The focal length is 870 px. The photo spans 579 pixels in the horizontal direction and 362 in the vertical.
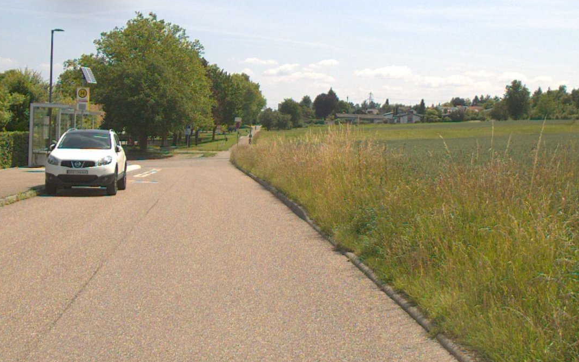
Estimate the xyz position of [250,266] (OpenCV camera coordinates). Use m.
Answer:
(-0.46, 0.94, 10.10)

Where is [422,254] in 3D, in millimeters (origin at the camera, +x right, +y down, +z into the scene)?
(1285, 671, 8592)

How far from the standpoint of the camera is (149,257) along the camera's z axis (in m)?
10.6

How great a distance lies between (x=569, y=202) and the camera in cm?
737

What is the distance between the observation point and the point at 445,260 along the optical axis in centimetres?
833

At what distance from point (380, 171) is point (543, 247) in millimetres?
6977

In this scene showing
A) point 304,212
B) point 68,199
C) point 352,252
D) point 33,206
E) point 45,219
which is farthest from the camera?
point 68,199

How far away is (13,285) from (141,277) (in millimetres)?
1341

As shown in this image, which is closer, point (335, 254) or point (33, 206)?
point (335, 254)

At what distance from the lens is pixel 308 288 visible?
28.6ft

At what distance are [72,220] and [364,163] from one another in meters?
5.14

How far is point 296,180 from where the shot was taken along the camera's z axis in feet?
62.5

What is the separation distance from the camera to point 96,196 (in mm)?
21225

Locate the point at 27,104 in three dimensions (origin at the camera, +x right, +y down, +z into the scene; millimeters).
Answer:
(-12419, -3431, 40650)

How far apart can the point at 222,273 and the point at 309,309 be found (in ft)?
6.77

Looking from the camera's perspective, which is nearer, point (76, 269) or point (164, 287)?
point (164, 287)

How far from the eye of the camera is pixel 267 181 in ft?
89.3

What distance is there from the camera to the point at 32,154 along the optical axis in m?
35.2

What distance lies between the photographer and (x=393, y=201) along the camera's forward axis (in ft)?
39.5

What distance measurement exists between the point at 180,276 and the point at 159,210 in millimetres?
8132

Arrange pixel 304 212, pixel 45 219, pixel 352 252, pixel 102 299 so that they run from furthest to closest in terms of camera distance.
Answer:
pixel 304 212, pixel 45 219, pixel 352 252, pixel 102 299

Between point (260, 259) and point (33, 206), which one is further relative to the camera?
point (33, 206)

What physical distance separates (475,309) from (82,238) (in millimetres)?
7271
